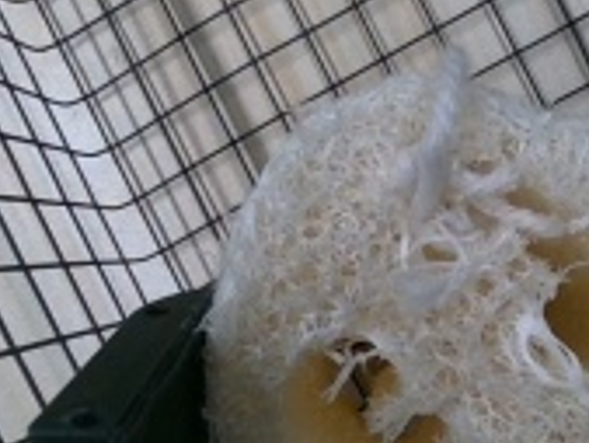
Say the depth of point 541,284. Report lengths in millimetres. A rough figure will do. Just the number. 67
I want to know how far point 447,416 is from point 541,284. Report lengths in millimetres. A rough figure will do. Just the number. 16
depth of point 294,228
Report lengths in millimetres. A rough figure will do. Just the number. 69
